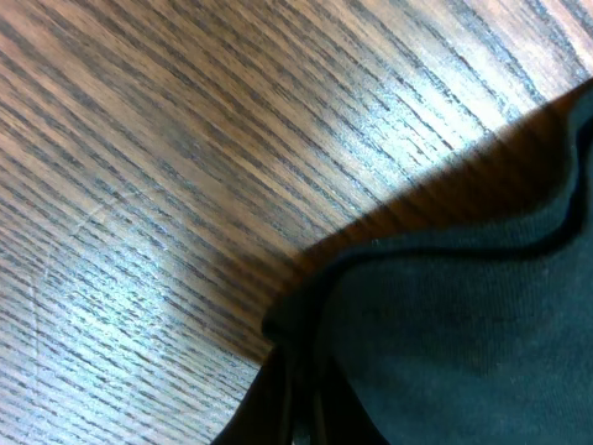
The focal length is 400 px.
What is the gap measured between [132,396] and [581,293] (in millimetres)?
108

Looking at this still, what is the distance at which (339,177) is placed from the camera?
84mm

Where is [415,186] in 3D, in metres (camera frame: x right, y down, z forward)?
(0.025, -0.008, 0.085)

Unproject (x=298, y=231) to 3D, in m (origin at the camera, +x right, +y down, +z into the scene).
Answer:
(0.000, 0.002, 0.087)

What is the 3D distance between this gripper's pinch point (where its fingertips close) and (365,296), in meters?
0.02

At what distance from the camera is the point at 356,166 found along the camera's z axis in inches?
3.27

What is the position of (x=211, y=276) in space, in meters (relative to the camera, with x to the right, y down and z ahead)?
(-0.019, 0.012, 0.089)

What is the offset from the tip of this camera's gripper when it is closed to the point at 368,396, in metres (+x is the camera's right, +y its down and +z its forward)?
(0.017, 0.008, 0.001)

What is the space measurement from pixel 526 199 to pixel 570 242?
1.3 cm

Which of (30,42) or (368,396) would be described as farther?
(368,396)

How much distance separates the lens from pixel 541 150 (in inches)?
3.29

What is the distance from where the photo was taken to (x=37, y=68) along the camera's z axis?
7.6 centimetres

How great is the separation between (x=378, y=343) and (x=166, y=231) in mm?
54

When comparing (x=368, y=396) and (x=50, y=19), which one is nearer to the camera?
(x=50, y=19)

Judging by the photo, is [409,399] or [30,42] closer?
[30,42]

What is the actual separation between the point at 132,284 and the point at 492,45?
3.52 inches

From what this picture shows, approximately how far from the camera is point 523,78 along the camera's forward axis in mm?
79

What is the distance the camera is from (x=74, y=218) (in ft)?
0.28

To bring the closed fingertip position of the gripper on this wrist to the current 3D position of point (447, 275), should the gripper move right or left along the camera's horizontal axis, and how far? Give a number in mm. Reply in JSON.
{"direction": "right", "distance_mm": 32}

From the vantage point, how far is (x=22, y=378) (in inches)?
3.75

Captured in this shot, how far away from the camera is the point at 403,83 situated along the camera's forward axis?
79 mm

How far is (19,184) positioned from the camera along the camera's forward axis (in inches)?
3.22

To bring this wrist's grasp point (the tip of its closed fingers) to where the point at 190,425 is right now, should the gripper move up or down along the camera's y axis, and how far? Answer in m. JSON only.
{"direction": "down", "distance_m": 0.017}

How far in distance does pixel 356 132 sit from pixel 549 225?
4.6 cm
